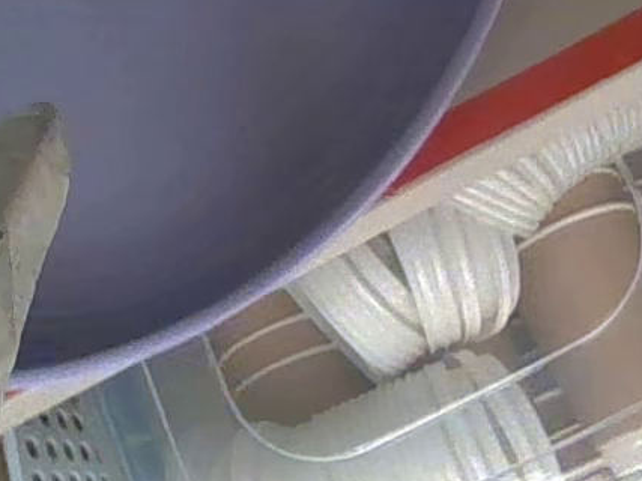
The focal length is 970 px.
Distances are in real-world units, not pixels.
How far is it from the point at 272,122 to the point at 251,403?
24.9cm

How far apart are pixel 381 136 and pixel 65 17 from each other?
0.309 ft

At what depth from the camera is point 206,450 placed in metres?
0.414

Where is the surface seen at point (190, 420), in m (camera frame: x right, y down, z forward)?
(-0.056, 0.078, 0.427)

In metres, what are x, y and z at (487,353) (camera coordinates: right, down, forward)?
(0.070, 0.047, 0.405)

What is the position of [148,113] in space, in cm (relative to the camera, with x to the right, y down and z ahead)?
(-3.6, -2.7, 20.3)

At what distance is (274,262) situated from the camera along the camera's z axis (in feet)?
0.540

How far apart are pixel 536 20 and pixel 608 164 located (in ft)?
0.876

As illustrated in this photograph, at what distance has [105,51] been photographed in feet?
0.701

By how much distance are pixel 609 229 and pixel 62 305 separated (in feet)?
0.938

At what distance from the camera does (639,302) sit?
38.4cm

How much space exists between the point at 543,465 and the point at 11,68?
24.1 centimetres

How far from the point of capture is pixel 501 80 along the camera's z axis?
181mm

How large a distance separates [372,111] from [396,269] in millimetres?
234

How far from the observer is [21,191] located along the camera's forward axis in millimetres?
115

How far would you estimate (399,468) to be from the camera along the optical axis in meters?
0.385

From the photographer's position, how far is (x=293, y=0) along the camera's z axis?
0.197 metres

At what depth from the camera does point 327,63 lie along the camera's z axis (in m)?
0.187
